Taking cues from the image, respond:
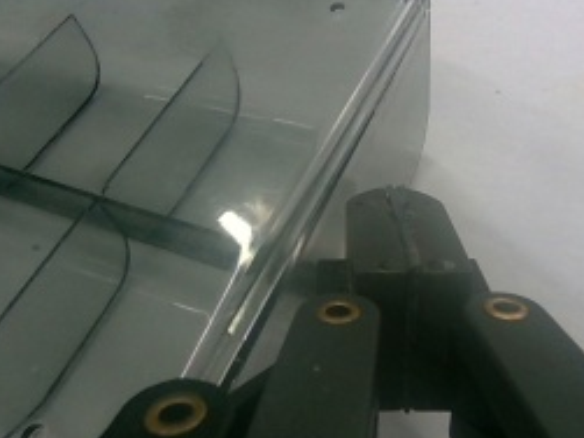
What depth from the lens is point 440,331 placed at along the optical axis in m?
0.077

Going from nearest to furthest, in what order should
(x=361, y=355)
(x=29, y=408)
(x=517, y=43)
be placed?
1. (x=361, y=355)
2. (x=29, y=408)
3. (x=517, y=43)

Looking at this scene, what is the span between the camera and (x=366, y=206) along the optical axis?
0.328ft

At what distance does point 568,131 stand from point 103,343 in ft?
0.455

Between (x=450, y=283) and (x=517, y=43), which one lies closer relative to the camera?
(x=450, y=283)

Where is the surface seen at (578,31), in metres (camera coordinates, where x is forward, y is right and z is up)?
(0.161, 0.096, 0.063)

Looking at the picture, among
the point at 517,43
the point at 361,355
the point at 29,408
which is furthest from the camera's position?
the point at 517,43

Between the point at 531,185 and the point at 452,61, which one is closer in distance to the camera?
the point at 531,185

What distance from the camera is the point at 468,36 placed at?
17.2 cm

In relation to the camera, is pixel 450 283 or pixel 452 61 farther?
pixel 452 61

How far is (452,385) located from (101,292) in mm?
103

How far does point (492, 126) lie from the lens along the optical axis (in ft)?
0.480

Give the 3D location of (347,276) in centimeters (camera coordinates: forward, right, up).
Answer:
(8.2, 0.9, -0.9)

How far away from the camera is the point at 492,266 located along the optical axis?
0.396 ft

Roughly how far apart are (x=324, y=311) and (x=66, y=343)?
0.088 metres

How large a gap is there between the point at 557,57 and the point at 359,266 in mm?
123

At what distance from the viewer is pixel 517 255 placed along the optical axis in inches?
4.75

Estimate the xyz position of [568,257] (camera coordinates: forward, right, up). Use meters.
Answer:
(0.117, 0.068, -0.009)

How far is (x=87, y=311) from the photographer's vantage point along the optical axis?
0.141 metres

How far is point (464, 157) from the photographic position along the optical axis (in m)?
0.142

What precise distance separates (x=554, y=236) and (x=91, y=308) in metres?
0.123

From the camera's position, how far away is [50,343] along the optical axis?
13.4cm

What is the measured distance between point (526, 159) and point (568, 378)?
0.096 metres
